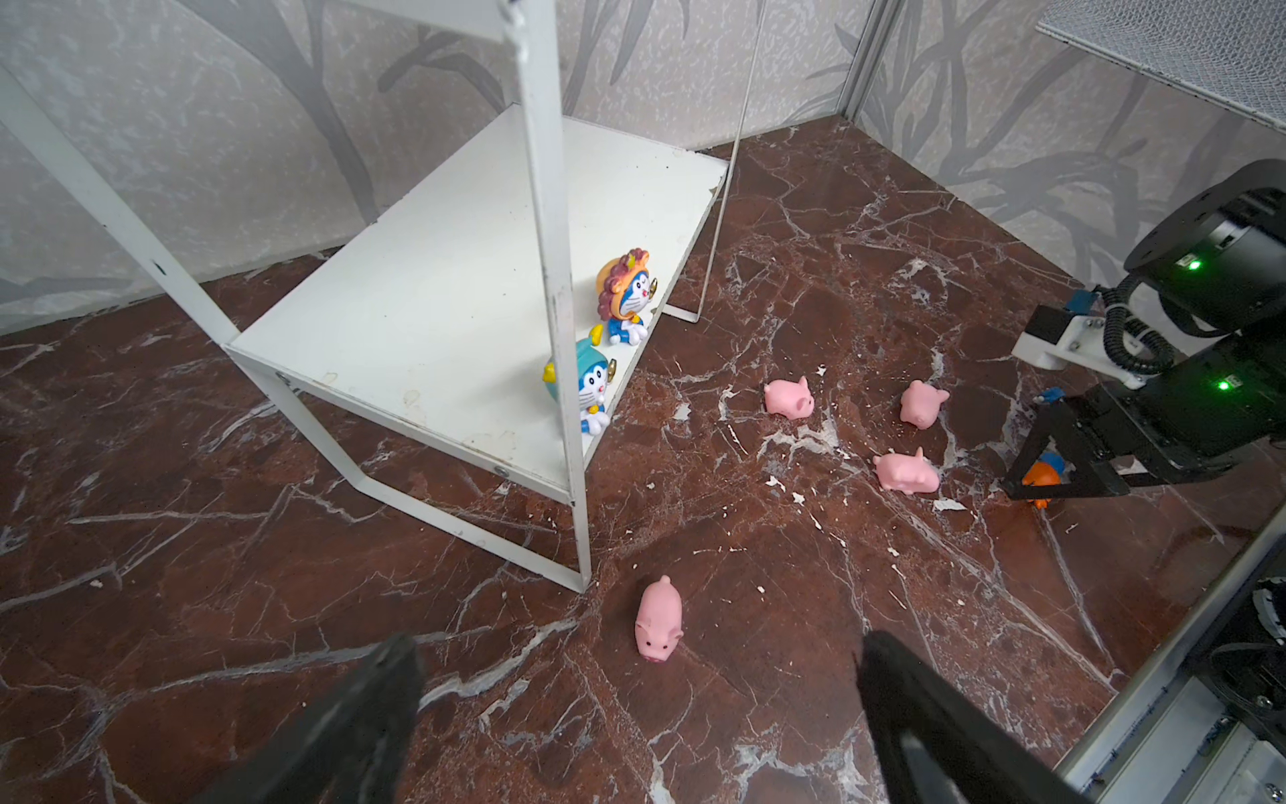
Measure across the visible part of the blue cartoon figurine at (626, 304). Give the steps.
Real size ≈ 4.9 cm
Edge pixels: (626, 253), (626, 343)
Size in the image = 343 - 253 = 90 px
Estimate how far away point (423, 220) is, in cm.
30.2
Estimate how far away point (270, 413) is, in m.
0.401
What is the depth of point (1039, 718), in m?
0.311
